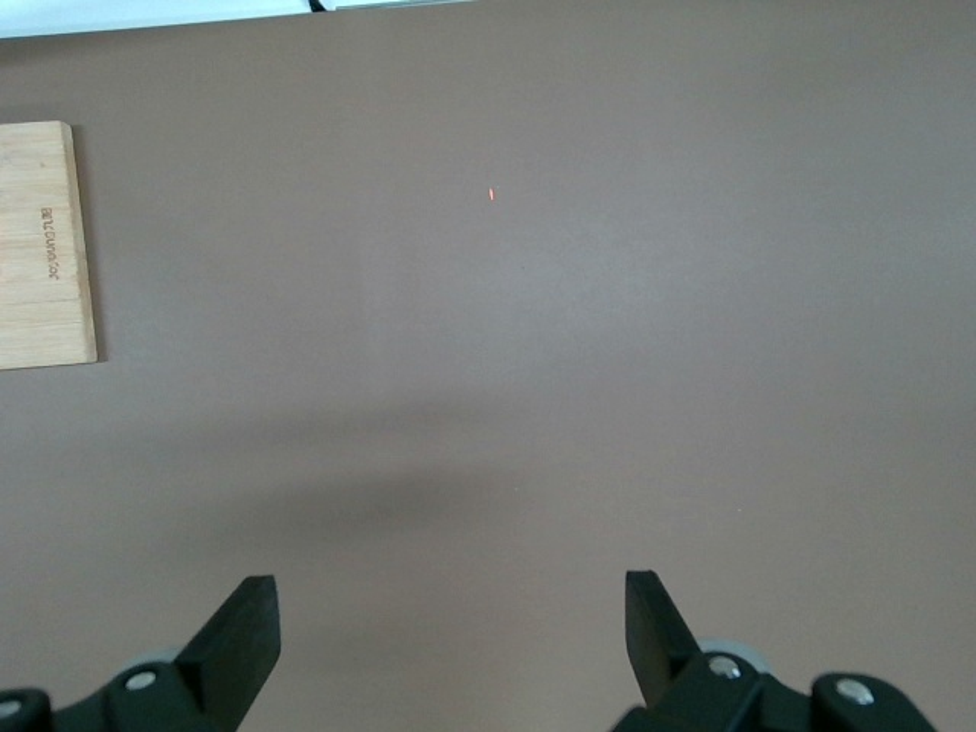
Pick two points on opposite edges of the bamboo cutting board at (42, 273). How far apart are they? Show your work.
Actual span ≈ 23.5 cm
Opposite edges: (31, 124), (49, 364)
Apparent span = √((49 − 31)² + (364 − 124)²) = 241 px
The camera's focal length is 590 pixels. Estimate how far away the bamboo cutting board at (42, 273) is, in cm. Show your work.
Distance from the camera = focal length × actual span / apparent span = 590 × 23.5 / 241 = 57.5 cm
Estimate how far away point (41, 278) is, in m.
0.578
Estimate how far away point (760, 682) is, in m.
0.100
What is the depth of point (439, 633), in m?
0.615
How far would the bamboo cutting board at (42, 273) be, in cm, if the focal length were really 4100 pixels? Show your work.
Distance from the camera = focal length × actual span / apparent span = 4100 × 23.5 / 241 = 399.8 cm
